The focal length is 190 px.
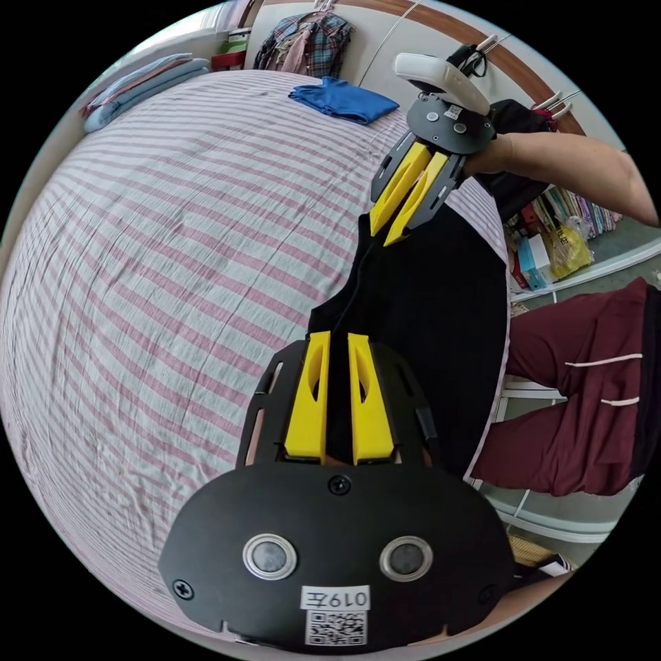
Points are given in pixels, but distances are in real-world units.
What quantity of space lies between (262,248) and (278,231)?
3.2 centimetres

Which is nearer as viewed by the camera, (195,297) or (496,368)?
(195,297)

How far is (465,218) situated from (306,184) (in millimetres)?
352

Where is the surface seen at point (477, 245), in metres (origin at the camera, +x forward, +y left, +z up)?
(0.296, -0.285, 0.176)

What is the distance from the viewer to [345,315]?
198 millimetres

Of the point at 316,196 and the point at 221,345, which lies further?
the point at 316,196

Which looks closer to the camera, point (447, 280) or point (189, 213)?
point (189, 213)

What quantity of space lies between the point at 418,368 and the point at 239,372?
0.20m

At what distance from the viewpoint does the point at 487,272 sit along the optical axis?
0.30 m

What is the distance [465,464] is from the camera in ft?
0.74

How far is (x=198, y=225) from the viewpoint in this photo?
0.590ft

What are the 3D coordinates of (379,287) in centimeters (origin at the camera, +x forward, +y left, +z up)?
(22.1, -5.3, 5.6)

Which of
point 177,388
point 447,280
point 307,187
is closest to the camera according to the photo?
point 177,388

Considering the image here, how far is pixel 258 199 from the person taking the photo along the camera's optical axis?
0.677 feet

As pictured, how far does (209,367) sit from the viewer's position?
0.17 metres

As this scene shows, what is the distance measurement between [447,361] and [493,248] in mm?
351

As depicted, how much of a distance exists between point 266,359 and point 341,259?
0.14 meters

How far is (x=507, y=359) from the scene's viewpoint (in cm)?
29.7

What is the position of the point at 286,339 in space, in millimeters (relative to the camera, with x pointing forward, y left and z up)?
(193, 48, -4)

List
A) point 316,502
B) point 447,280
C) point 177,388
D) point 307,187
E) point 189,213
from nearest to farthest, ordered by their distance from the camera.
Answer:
point 316,502 → point 177,388 → point 189,213 → point 307,187 → point 447,280

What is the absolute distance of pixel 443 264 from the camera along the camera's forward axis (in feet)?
0.87

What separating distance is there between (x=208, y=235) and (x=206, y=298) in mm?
80

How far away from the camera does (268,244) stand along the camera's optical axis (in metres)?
0.20
